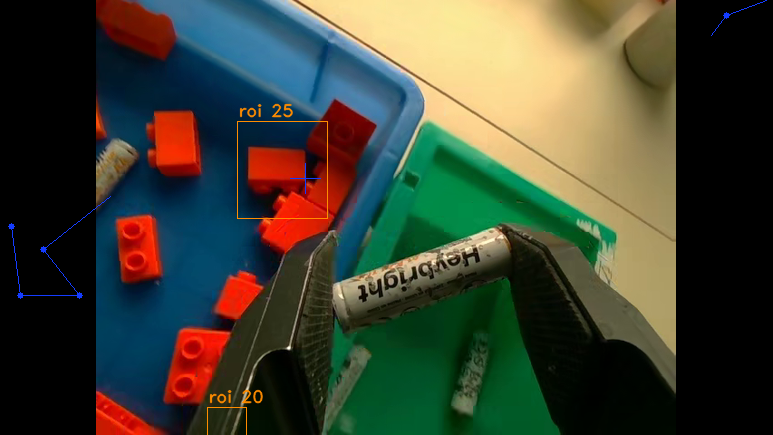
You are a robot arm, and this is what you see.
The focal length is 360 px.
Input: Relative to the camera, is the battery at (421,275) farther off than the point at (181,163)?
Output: no
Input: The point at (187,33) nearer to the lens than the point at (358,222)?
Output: no
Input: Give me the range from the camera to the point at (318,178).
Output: 19.4 centimeters
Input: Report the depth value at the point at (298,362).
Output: 5.9 centimeters
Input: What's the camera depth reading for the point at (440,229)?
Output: 21.4 centimeters
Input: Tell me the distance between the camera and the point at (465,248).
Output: 9.6 centimeters
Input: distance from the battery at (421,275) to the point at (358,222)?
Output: 6.1 centimeters
